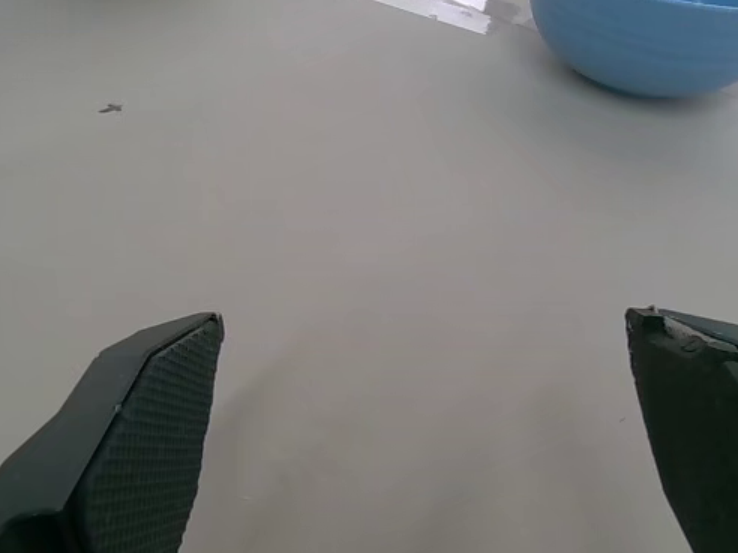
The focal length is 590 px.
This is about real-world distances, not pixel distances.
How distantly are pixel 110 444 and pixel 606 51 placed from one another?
25.1cm

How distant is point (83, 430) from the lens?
0.211 ft

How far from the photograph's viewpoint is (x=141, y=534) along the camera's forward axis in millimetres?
69

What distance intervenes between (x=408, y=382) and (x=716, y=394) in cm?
8.1

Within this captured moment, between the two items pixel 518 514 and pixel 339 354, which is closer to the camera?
pixel 518 514

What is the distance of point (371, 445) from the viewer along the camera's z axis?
0.133 m

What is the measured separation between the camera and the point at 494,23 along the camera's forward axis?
1.083 ft

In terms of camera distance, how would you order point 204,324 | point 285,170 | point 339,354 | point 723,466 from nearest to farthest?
point 723,466, point 204,324, point 339,354, point 285,170

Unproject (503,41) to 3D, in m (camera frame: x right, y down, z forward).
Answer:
(0.072, -0.126, 0.313)

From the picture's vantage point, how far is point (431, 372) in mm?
149

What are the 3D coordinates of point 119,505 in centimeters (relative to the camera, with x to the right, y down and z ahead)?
(-2.7, 2.5, 6.4)

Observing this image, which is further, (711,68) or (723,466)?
(711,68)

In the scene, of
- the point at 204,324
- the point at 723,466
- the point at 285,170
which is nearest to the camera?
the point at 723,466

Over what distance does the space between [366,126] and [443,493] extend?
0.522ft

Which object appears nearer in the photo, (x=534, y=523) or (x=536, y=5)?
(x=534, y=523)

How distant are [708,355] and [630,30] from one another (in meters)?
0.201

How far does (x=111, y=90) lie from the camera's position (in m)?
0.241

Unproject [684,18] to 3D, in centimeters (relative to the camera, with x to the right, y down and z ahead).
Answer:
(12.0, -9.8, 22.0)

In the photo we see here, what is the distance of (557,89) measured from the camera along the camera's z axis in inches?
10.99

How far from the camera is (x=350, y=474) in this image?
0.416 feet

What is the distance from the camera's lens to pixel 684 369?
0.270 ft

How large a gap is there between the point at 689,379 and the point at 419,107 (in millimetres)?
197

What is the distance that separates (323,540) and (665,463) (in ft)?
0.207
